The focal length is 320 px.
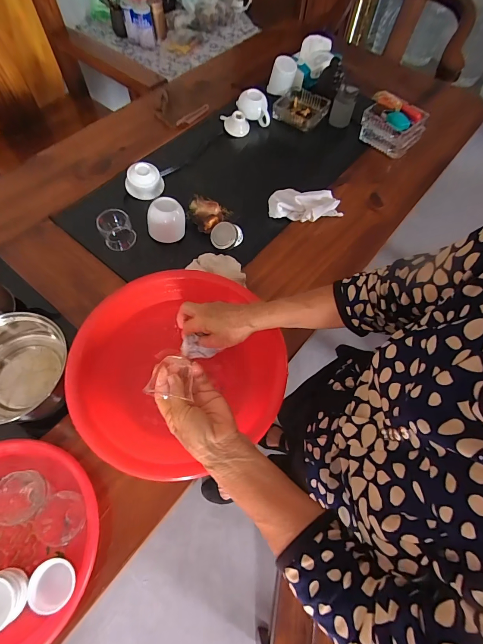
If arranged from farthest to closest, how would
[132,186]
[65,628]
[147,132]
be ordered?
[147,132] → [132,186] → [65,628]

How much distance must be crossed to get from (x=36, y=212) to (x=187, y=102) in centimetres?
48.1

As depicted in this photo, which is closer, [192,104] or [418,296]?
[418,296]

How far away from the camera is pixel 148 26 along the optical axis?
3.913ft

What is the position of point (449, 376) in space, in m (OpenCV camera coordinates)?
(0.152, 0.040, 0.233)

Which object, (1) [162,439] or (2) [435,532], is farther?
(1) [162,439]

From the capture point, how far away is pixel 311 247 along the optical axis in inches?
26.55

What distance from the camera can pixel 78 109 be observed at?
1352 millimetres

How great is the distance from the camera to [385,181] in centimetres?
78.2

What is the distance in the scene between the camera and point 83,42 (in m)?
1.098

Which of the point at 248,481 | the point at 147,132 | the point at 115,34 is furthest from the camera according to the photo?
the point at 115,34

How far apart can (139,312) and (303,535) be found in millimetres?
379

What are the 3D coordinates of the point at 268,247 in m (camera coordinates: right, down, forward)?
(0.058, -0.157, 0.670)

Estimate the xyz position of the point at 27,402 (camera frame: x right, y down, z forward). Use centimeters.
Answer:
(-32.6, 12.3, 48.3)

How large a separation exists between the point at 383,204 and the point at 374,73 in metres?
0.671

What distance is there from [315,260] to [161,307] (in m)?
0.331

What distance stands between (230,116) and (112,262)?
0.505 m

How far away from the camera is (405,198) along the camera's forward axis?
755mm

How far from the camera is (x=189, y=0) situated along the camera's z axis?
132.2cm

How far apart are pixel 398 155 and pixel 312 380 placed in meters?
0.615

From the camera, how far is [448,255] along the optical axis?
31.3cm

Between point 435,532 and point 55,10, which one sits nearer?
point 435,532

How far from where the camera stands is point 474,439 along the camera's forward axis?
20.8 centimetres
